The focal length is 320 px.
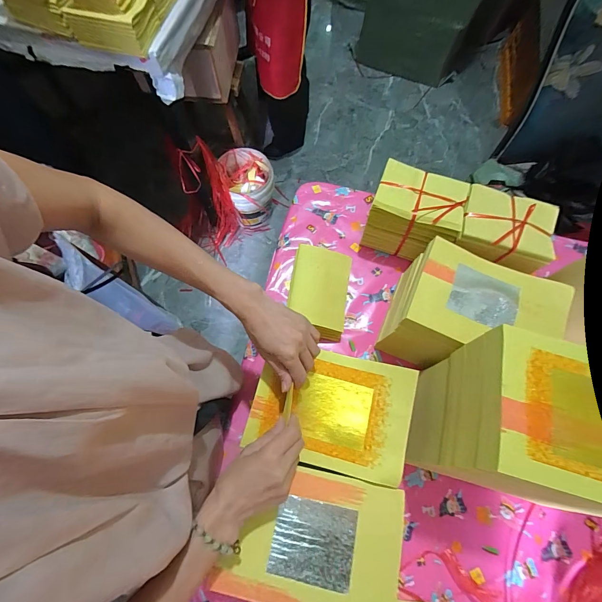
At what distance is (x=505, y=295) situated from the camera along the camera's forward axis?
50.5 cm

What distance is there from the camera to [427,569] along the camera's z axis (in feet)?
1.697

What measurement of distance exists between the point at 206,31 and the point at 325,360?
3.552 feet

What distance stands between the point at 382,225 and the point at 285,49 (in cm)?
93.3

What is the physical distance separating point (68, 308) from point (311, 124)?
1.743 meters

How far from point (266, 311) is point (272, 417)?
0.162m

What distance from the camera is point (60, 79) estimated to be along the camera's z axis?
120.9 centimetres

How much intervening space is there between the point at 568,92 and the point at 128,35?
113.6 cm

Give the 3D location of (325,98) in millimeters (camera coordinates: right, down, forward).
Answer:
(136, -1124, 1748)

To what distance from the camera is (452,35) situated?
4.839ft

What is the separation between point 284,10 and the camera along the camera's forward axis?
3.462 ft

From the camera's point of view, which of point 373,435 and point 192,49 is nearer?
point 373,435

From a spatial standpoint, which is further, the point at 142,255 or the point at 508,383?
the point at 142,255

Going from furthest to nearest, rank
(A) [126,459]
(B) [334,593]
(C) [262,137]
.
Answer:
(C) [262,137], (B) [334,593], (A) [126,459]

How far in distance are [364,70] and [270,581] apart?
86.93 inches

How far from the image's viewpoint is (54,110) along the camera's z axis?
4.193 ft

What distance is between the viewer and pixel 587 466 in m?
0.319

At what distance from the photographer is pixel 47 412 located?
183 mm

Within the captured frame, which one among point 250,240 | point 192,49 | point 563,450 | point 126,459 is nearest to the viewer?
point 126,459

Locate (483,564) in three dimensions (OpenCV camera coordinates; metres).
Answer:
(0.301, 0.434, 0.519)

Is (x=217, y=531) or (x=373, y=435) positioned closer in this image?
(x=217, y=531)

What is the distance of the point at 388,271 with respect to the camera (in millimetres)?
677

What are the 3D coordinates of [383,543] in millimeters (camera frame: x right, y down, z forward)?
(106, 314, 408)
